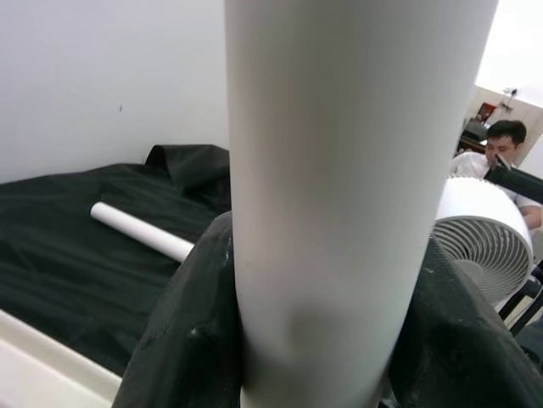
1. Which one is closer to the lens, the point at x=406, y=117 or the point at x=60, y=282, in this image?
point at x=406, y=117
2. What's the depth of the point at x=30, y=377 in this frame? Measure in meters. Just the number.
0.281
3. How far would I have to move to get from the point at x=377, y=365 to the point at x=30, y=377 in a straight line? Measure in meters. Just the number.
0.331
4. From the viewpoint of this shot, is the point at x=377, y=365 under 0.036m away?
No
5. Which is nearer to the camera, would you say: the point at x=14, y=315 or the point at x=62, y=369?
point at x=62, y=369
6. How far is the point at x=355, y=137 from where the picture was taken? Measure in meters. Just the number.
0.055
7. Give an estimate of the distance between the point at x=62, y=369 and the point at x=60, y=282. Measure in meters. Just the number.
0.131
